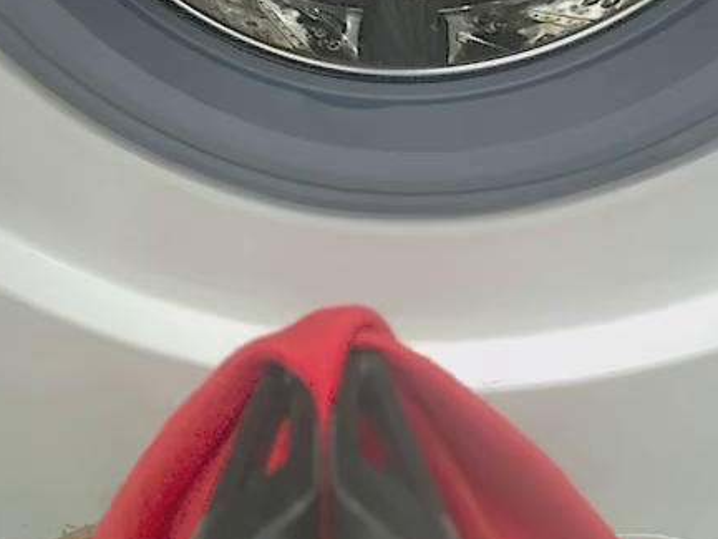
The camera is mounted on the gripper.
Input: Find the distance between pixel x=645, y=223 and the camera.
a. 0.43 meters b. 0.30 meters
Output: b
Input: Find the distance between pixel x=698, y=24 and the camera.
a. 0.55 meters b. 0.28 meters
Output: b
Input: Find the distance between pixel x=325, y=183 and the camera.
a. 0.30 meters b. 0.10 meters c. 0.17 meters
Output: a
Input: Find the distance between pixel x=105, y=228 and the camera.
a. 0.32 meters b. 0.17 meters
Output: a
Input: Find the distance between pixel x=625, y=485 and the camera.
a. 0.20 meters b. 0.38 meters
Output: b
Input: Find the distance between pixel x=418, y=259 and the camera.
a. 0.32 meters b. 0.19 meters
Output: a
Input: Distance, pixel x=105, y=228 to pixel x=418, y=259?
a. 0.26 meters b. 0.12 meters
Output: b
